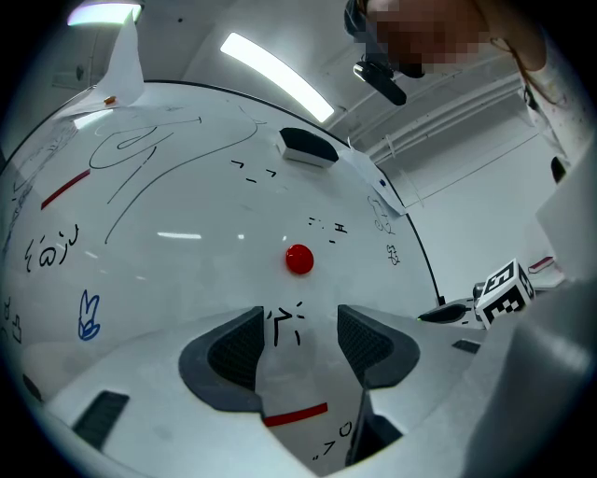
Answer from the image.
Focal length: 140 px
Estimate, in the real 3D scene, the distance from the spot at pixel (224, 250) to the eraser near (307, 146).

207 millimetres

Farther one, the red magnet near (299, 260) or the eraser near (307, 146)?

The eraser

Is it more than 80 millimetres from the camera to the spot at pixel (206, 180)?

Yes

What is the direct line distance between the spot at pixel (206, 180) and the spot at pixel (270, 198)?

74 millimetres

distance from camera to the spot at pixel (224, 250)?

109 millimetres

